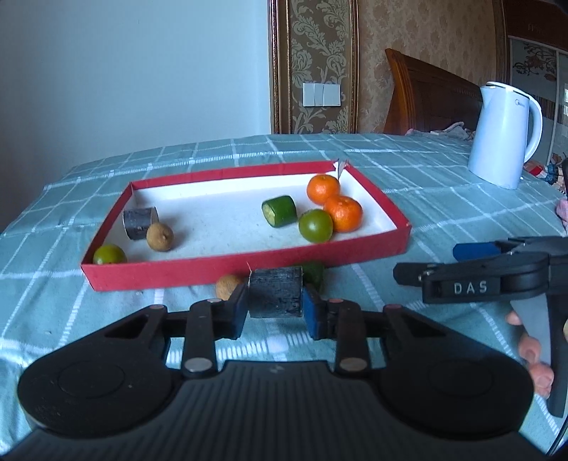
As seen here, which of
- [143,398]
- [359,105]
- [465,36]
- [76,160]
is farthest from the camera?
[465,36]

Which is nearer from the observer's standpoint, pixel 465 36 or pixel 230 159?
pixel 230 159

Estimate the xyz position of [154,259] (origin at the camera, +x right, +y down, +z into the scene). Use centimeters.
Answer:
(-12.2, 3.5, 24.5)

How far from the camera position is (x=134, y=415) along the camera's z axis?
38 mm

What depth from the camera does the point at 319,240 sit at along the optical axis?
25.9cm

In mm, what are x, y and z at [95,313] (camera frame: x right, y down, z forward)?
(-159, 79, 184)

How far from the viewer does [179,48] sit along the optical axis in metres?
0.68

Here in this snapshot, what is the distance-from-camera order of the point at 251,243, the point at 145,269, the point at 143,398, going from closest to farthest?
the point at 143,398, the point at 145,269, the point at 251,243

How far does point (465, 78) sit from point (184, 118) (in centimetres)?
198.9

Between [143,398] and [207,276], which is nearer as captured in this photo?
[143,398]

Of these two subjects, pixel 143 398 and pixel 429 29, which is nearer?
pixel 143 398

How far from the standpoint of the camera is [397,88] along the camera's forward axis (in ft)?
3.36

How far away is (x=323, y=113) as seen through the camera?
95.0 centimetres

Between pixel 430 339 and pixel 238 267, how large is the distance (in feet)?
0.54

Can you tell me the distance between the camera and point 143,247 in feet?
0.85

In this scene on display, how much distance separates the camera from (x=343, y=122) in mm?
1010

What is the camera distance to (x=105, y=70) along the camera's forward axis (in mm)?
599

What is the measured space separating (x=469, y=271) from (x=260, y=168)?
30.2 cm

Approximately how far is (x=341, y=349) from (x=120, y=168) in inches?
22.55

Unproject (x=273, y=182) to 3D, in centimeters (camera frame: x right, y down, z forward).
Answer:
(-0.5, -6.0, 37.9)

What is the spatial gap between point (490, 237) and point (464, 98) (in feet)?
5.55

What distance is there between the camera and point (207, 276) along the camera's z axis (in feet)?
0.70

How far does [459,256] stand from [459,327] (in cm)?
9.7
